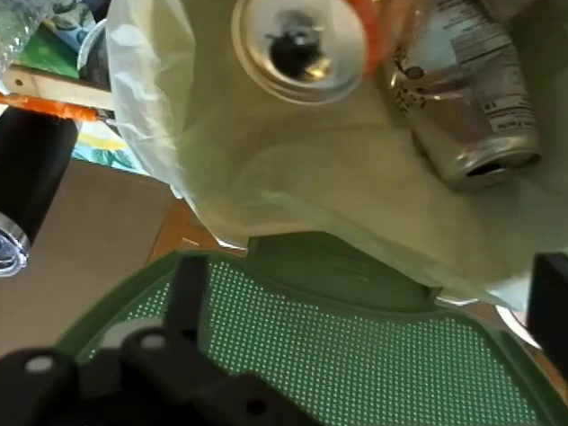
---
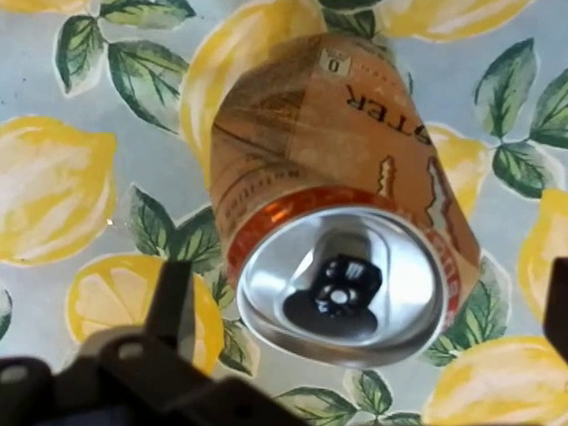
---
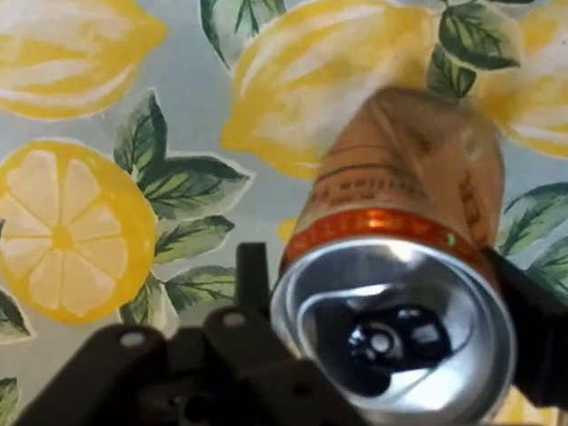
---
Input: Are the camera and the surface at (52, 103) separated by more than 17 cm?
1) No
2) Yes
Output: 2
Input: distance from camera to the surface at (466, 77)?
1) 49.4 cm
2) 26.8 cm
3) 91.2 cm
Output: 2
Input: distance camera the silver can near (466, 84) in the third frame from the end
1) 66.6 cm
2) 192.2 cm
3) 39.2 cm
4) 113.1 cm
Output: 3
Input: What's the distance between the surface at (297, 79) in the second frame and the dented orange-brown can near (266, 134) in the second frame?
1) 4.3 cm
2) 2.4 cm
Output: 1
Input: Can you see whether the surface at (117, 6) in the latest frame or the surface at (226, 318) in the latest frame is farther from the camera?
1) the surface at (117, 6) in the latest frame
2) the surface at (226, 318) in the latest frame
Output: 1
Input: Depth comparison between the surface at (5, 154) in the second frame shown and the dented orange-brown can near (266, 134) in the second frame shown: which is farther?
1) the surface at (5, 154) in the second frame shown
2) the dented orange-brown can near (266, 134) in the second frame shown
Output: 1
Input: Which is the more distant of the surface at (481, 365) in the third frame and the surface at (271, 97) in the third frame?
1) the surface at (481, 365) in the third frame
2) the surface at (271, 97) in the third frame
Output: 2
